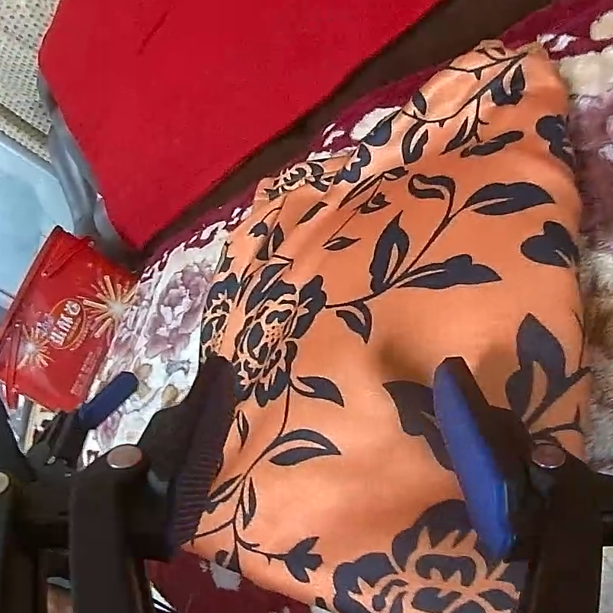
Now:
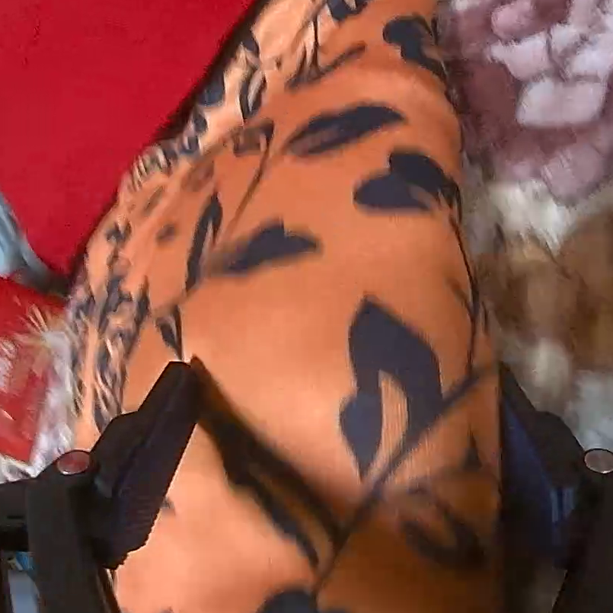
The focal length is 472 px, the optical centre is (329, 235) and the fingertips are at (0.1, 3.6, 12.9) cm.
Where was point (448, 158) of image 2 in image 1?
[575, 232]
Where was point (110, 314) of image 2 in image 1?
[263, 298]
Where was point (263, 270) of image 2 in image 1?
[454, 288]
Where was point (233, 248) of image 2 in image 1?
[427, 269]
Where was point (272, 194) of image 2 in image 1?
[459, 235]
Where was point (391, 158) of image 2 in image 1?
[544, 227]
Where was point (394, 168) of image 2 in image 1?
[547, 235]
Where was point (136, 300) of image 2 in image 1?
[303, 291]
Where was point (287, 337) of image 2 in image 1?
[474, 333]
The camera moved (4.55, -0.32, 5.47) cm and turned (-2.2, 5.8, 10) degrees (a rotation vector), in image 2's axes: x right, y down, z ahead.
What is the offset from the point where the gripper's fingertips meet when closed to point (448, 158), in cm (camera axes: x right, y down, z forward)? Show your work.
Match in image 1: (575, 232)
Lens distortion: too large to triangulate
Estimated depth: about 12.3 cm
Right of the camera = (x - centre x) * depth / focal length = (448 - 329) * 12.3 / 472 = 3.1 cm
Down from the camera = (y - centre y) * depth / focal length = (158 - 235) * 12.3 / 472 = -2.0 cm
Offset = (right, down, depth) - fingertips = (3.1, -2.0, 12.3) - (0.1, 3.6, 12.9) = (3.0, -5.6, -0.6) cm
Between the fingers? no
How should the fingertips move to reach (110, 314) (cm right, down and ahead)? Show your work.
Match in image 1: (263, 298)
Lens distortion: too large to triangulate
Estimated depth: about 19.9 cm
Right of the camera: about -10.1 cm
Down from the camera: about 3.7 cm
Offset = (right, down, depth) - fingertips = (-10.1, 3.7, 19.9) - (0.1, 3.6, 12.9) = (-10.2, 0.1, 7.0) cm
Between the fingers? no
